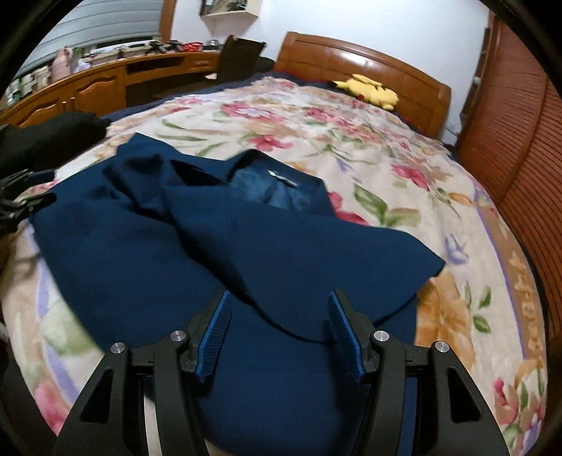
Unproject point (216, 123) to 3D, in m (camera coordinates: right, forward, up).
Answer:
(-0.187, 0.568, 0.348)

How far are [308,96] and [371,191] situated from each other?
40.38 inches

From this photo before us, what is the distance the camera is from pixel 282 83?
1233 mm

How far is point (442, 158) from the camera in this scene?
2.763 ft

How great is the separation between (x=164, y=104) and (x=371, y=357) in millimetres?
974

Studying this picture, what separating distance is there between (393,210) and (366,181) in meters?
0.11

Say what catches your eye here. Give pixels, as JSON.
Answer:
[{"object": "wooden desk", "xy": [105, 84]}]

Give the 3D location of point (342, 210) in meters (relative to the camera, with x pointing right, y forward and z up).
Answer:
(0.111, 0.379, 0.054)

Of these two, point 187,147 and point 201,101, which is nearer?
point 187,147

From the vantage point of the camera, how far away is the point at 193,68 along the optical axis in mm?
1176

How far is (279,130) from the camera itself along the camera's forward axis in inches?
23.84

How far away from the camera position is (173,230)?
0.637 feet

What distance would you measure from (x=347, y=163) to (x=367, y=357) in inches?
21.00

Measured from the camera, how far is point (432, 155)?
85.7cm

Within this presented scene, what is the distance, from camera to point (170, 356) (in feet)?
0.22

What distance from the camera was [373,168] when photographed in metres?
0.55

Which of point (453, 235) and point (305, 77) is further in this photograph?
point (305, 77)

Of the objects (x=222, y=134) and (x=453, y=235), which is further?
(x=222, y=134)
